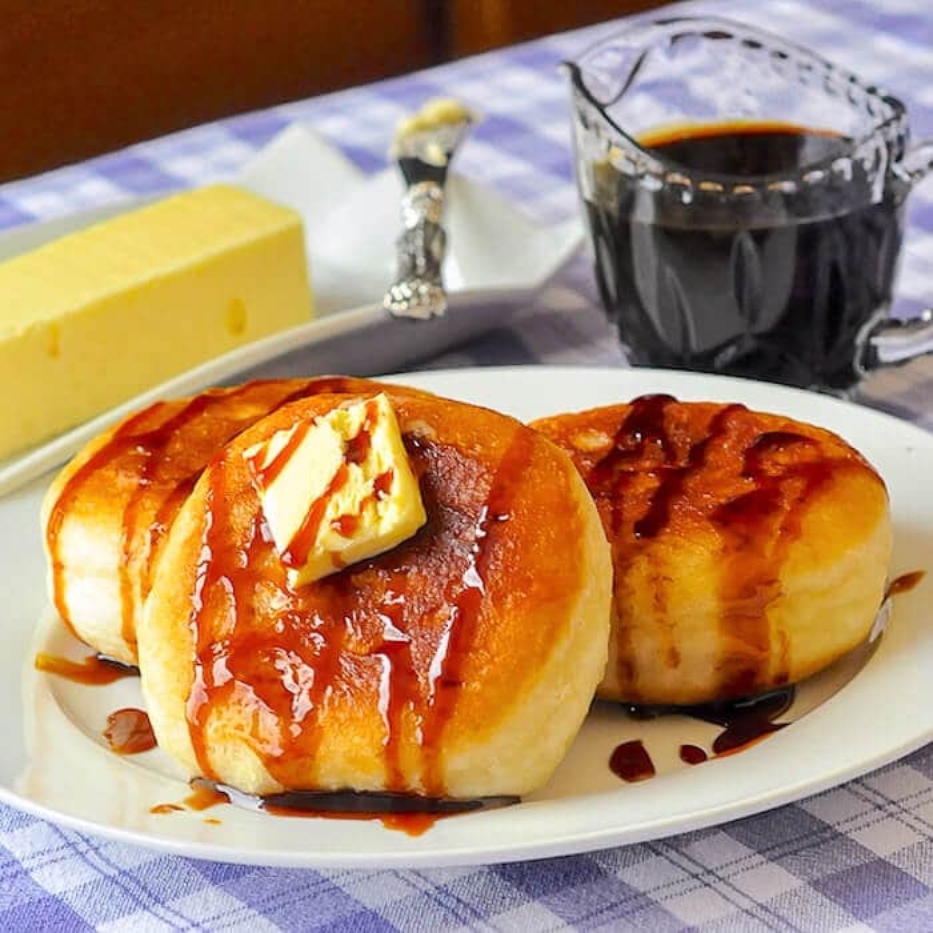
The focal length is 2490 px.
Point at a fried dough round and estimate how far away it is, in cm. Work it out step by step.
Location: (387, 625)
Opposite edges: (143, 685), (611, 565)
Apparent span = √((611 − 143)² + (685 − 565)²) = 483 px
Real span ≈ 8.7 cm
Depth = focal length × real span / apparent span = 2490 × 8.7 / 483 = 44.9 cm
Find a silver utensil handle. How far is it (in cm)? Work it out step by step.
Location: (420, 255)
Opposite edges: (415, 317), (425, 181)
Apparent span = √((425 − 415)² + (317 − 181)²) = 136 px
Real span ≈ 3.6 cm
Depth = focal length × real span / apparent span = 2490 × 3.6 / 136 = 65.9 cm
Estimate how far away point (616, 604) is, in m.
0.47
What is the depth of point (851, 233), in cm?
58.7
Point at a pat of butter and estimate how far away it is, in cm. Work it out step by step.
Location: (336, 489)
Opposite edges: (284, 563), (392, 409)
Apparent span = √((392 − 284)² + (563 − 409)²) = 188 px
Real span ≈ 3.5 cm
Depth = focal length × real span / apparent span = 2490 × 3.5 / 188 = 46.4 cm
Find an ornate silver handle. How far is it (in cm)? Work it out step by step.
Location: (425, 205)
Opposite edges: (412, 317), (436, 101)
Apparent span = √((436 − 412)² + (317 − 101)²) = 217 px
Real span ≈ 6.0 cm
Depth = focal length × real span / apparent span = 2490 × 6.0 / 217 = 68.8 cm
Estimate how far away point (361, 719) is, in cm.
44.4
